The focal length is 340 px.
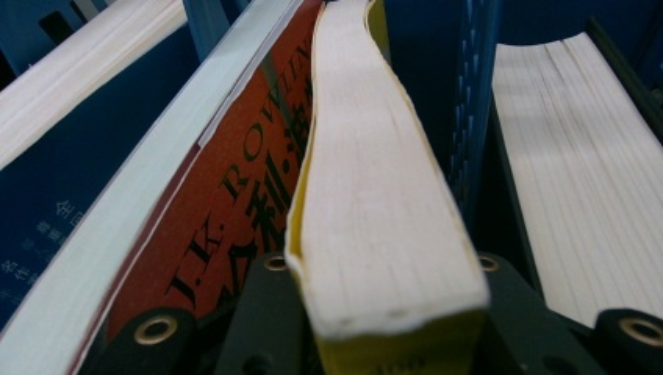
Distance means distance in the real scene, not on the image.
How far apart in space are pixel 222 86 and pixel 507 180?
0.081m

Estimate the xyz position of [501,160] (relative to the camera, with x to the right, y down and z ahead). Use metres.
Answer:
(0.049, -0.008, 0.096)

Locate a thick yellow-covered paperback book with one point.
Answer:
(376, 205)

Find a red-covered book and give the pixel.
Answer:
(236, 178)

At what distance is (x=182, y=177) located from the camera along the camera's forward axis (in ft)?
0.232

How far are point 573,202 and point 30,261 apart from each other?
14.3cm

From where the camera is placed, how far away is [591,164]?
0.300ft

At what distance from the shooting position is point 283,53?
0.105 metres

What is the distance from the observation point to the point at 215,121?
0.264ft

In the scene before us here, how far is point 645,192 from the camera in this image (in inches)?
3.27

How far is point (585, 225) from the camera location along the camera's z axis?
80 millimetres

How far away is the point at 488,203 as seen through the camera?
10.5 cm

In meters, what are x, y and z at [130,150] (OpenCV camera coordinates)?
(-0.069, -0.013, 0.117)

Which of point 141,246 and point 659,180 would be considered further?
point 659,180

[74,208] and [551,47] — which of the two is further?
[551,47]

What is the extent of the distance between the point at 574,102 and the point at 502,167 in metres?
0.040

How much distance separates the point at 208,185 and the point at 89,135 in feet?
0.177

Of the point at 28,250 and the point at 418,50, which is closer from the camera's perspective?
the point at 28,250

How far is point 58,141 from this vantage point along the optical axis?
9.4 centimetres
